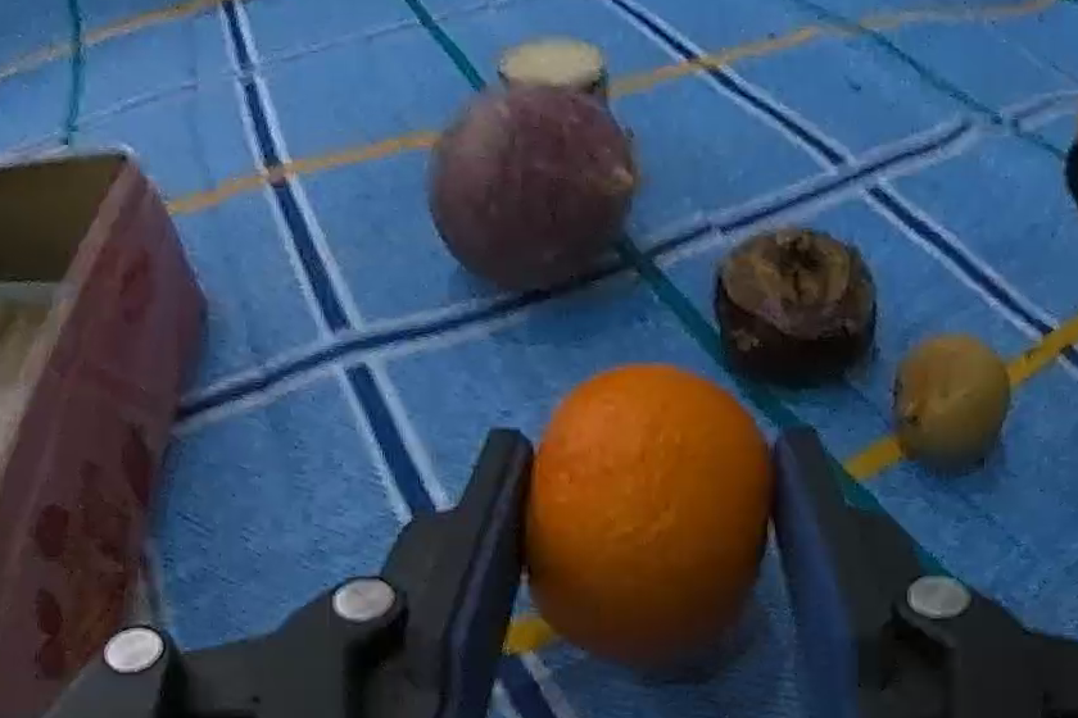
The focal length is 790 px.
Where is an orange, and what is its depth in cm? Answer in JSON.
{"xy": [656, 472], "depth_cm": 9.9}
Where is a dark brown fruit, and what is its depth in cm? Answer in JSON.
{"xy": [791, 292], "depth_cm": 17.0}
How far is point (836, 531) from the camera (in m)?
0.090
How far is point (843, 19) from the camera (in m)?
0.317
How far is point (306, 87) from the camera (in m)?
0.260
